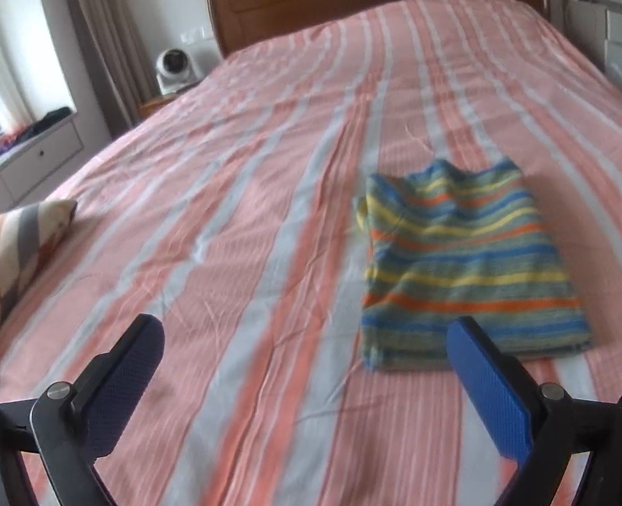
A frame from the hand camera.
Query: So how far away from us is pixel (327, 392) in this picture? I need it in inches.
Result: 8.8in
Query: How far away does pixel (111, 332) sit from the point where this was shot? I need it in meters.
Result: 0.296m
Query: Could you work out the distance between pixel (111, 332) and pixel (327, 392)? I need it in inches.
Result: 8.9in
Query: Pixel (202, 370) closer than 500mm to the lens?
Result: yes
